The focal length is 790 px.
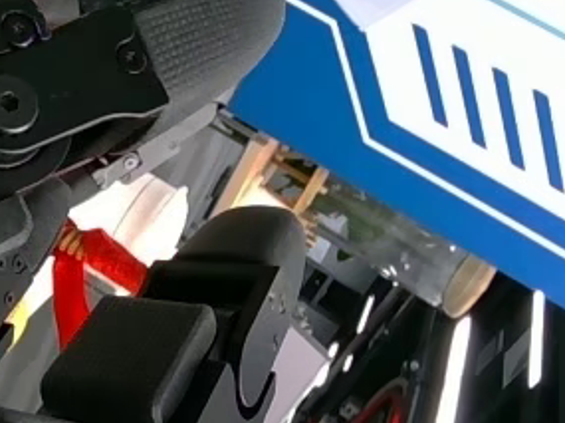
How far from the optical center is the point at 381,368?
6.203m

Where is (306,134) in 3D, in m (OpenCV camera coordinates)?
(0.037, -0.132, 1.379)

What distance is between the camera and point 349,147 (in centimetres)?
135.8

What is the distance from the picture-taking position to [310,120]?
4.467ft

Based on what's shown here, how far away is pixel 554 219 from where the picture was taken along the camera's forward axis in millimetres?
1262

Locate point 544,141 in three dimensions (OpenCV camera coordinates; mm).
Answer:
(372, -98, 1210)

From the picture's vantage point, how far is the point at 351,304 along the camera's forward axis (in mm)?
6079

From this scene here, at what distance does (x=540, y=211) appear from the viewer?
1.265m

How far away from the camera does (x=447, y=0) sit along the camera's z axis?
44.76 inches

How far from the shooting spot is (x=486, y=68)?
118.2cm

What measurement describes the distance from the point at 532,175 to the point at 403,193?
0.205 m

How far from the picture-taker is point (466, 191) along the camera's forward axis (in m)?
1.309

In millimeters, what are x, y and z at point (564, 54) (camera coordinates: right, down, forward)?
(365, -205, 1112)
